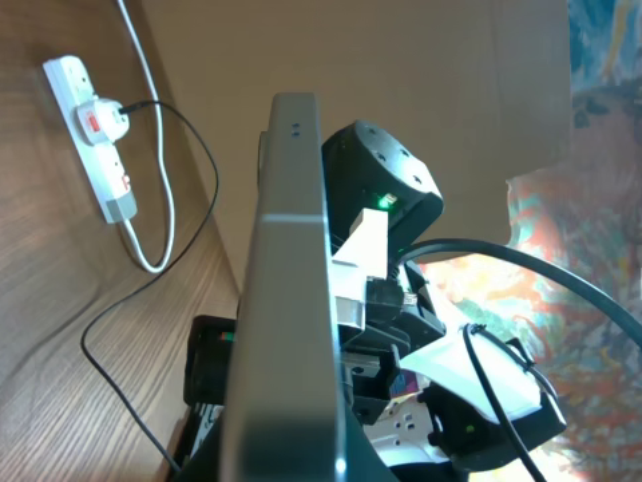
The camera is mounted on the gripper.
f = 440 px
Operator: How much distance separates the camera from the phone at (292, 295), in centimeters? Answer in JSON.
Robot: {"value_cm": 7.3}
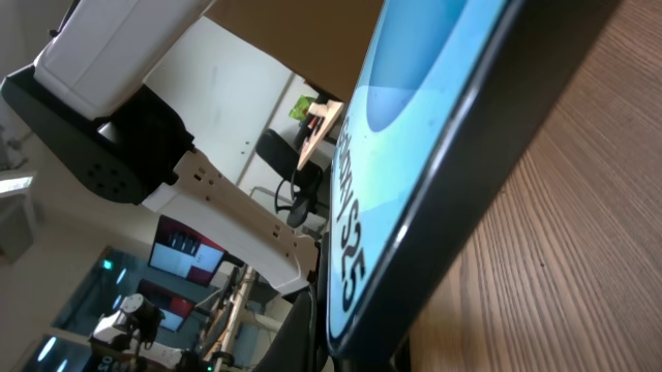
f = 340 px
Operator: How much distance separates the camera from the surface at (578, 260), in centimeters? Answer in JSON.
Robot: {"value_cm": 28.2}
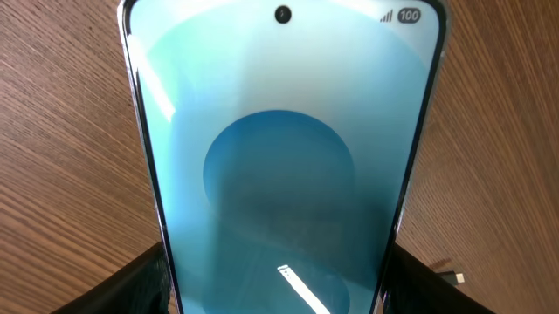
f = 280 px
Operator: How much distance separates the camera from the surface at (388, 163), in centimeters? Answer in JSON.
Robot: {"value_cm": 7.3}
